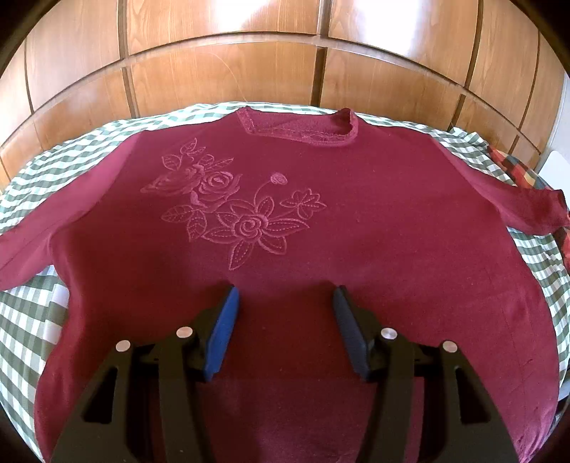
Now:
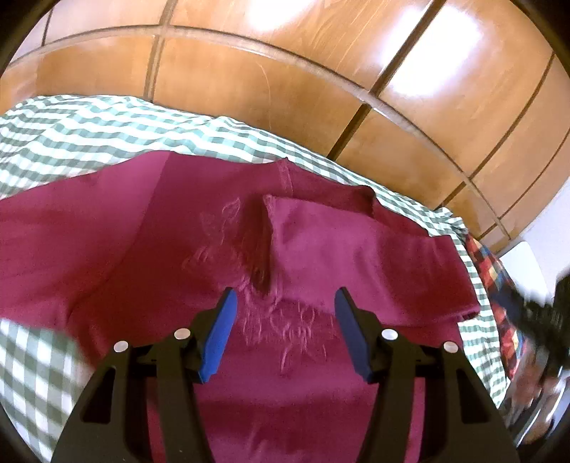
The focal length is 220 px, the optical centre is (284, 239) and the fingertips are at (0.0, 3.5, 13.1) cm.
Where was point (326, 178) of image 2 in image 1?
[297, 113]
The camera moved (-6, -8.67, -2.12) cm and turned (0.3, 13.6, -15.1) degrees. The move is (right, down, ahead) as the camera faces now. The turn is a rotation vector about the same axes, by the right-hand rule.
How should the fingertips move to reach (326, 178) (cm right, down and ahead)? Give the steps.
In image 1: (297, 113)
Lens distortion: too large to triangulate
Depth ~ 29.5 cm
Right of the camera ~ 5.8 cm
Down from the camera ~ -8.5 cm
Offset = (right, down, depth) - fingertips = (5.8, -8.5, 29.5) - (0.0, 3.5, 13.1) = (5.8, -12.0, 16.4) cm
Between the fingers? no
